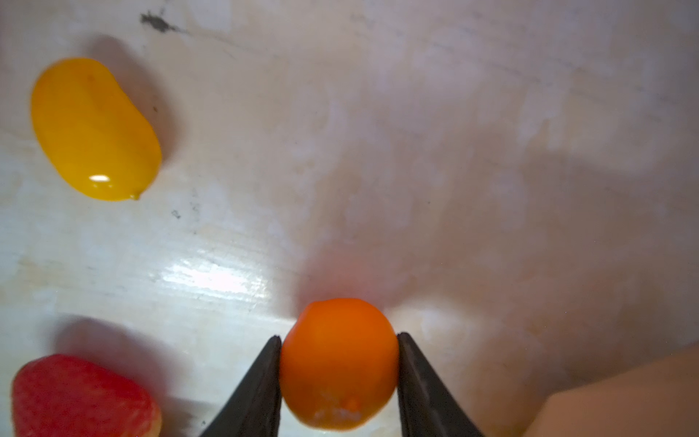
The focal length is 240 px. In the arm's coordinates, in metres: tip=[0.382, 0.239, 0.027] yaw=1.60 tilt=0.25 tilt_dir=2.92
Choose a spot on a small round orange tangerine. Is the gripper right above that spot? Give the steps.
Small round orange tangerine: pixel (338, 361)
Spot straight below the gripper: (342, 351)
Gap right in the picture ≈ -0.002 m
Gap up in the picture ≈ 0.010 m (as if seen from straight overhead; perspective puts the point's pixel below the landing spot)
Picture right, in the arm's axes = (cos(yaw), sin(yaw)) = (cos(1.60), sin(1.60)) = (-0.029, 1.000)
Picture up, in the arm's axes = (-sin(yaw), cos(yaw)) = (-1.000, -0.029)
Move = gap right × picture right + gap up × picture up = -0.002 × (-0.029, 1.000) + 0.010 × (-1.000, -0.029) = (-0.010, -0.002) m
New position = tip + move = (0.382, 0.239) + (-0.010, -0.002) = (0.372, 0.237) m
Distance to move = √((-0.010)² + (-0.002)²) = 0.010 m
Lined up (within 0.02 m)? 0.010 < 0.02, so yes
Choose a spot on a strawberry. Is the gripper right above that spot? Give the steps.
Strawberry: pixel (71, 398)
Spot straight below the gripper: (342, 351)
Gap right in the picture ≈ -0.098 m
Gap up in the picture ≈ -0.012 m
Picture right, in the arm's axes = (cos(yaw), sin(yaw)) = (cos(1.60), sin(1.60)) = (-0.029, 1.000)
Picture up, in the arm's axes = (-sin(yaw), cos(yaw)) = (-1.000, -0.029)
Move = gap right × picture right + gap up × picture up = -0.098 × (-0.029, 1.000) + (-0.012) × (-1.000, -0.029) = (0.015, -0.098) m
New position = tip + move = (0.382, 0.239) + (0.015, -0.098) = (0.397, 0.141) m
Distance to move = √(0.015² + (-0.098)²) = 0.099 m
Lined up (within 0.02 m)? 0.099 ≥ 0.02, so no
